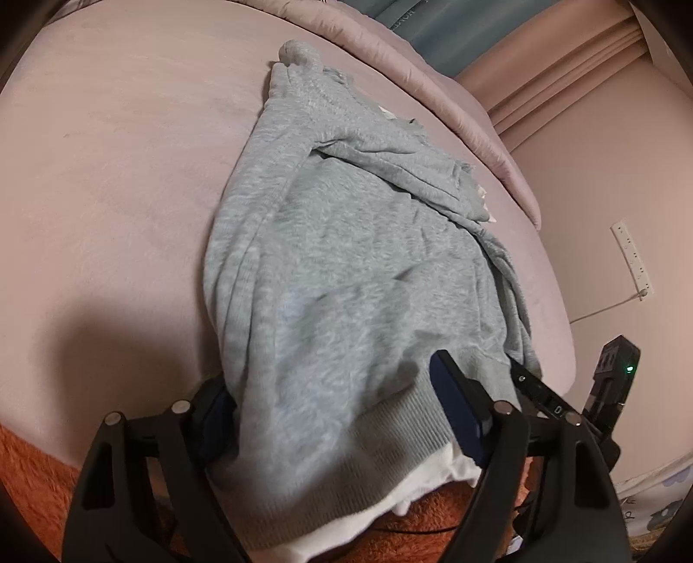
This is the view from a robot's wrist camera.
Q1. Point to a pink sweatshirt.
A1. not in frame

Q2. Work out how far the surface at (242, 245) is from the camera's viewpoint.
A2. 11.3 cm

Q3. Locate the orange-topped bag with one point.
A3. can't see any orange-topped bag

